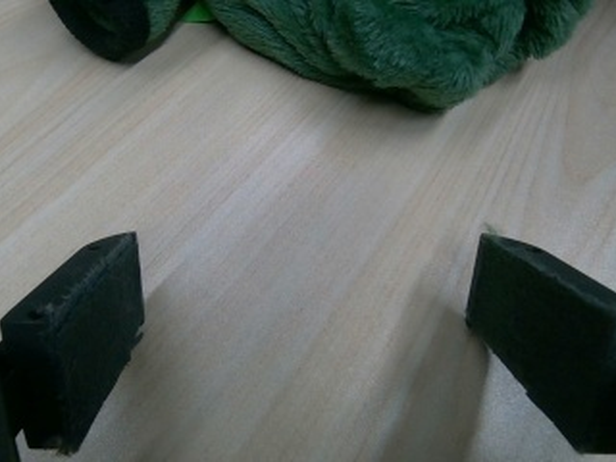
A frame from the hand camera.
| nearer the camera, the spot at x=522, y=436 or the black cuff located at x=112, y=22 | The spot at x=522, y=436. |
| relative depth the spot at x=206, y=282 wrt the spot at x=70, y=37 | -39 mm. |
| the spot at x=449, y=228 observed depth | 119 mm. |
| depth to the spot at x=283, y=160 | 126 mm. |
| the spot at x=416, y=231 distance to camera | 118 mm. |
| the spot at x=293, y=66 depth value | 141 mm. |
